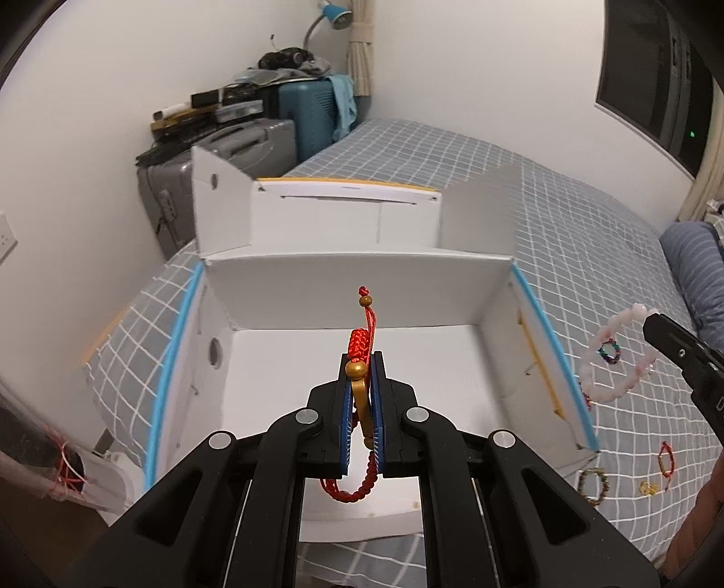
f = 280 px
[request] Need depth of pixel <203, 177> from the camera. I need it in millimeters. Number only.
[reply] 235
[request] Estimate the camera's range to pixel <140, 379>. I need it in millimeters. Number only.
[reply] 256
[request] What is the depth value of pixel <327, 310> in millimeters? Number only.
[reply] 311
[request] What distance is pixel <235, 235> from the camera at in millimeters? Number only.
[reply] 345
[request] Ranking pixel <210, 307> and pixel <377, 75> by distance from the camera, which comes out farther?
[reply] pixel <377, 75>
